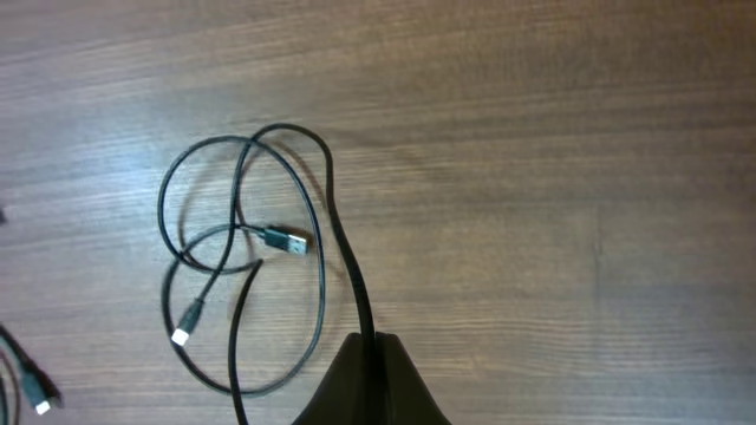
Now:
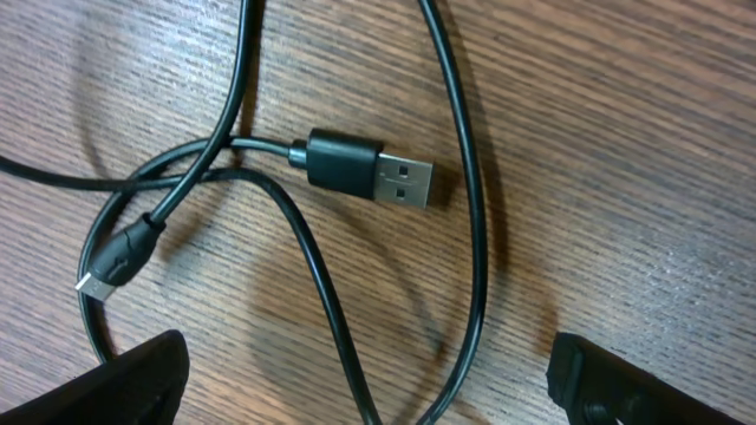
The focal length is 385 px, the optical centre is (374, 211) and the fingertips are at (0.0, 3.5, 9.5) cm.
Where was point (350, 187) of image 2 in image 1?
[279, 245]
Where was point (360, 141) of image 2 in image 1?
[280, 228]
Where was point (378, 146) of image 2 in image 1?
[288, 233]
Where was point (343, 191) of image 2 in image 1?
[277, 247]
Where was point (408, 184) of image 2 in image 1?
[298, 246]
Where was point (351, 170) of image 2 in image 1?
[279, 240]
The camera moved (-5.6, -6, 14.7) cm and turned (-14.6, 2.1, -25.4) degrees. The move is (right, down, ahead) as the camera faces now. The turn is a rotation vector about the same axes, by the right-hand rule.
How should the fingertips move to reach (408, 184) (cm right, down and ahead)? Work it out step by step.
In image 1: (298, 246)
Lens distortion: small
Corrected for the turn = (298, 246) rotated by (14.6, -2.1, 25.4) degrees = (296, 110)
Shift in x = 296 − 408 = -112 px
Pixels from centre = 296 − 374 = -78 px
Depth = (focal length × move right − pixels from centre × move ahead) ÷ shift = (385 × (-5.6) − (-78) × 14.7) ÷ (-112) = (-2156 − (-1146.6)) ÷ (-112) = -1009.4 ÷ (-112) = 9.0 cm
Right of the camera = (x − centre x) × depth ÷ focal length = (408 − 374) × 9.0 ÷ 385 = 0.8 cm
Down from the camera = (y − centre y) × depth ÷ focal length = (184 − 211) × 9.0 ÷ 385 = -0.6 cm
From the fingertips = (right, down, depth) − fingertips = (0.8, -0.6, 9.0) − (0.0, 3.5, 9.5) = (0.8, -4.1, -0.5) cm
Between the fingers? no
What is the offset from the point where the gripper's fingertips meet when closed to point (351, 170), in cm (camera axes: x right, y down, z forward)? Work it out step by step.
In image 1: (279, 240)
Lens distortion: small
Corrected for the turn = (279, 240) rotated by (14.6, -2.1, 25.4) degrees = (280, 95)
Shift in y = 95 − 170 = -75 px
Pixels from centre = 95 − 211 = -116 px
Depth = (focal length × move down − pixels from centre × move ahead) ÷ shift = (385 × (-6) − (-116) × 14.7) ÷ (-75) = (-2310 − (-1705.2)) ÷ (-75) = -604.8 ÷ (-75) = 8.1 cm
Right of the camera = (x − centre x) × depth ÷ focal length = (351 − 374) × 8.1 ÷ 385 = -0.5 cm
Down from the camera = (y − centre y) × depth ÷ focal length = (170 − 211) × 8.1 ÷ 385 = -0.9 cm
From the fingertips = (right, down, depth) − fingertips = (-0.5, -0.9, 8.1) − (0.0, 3.5, 9.5) = (-0.5, -4.4, -1.4) cm
Between the fingers? no
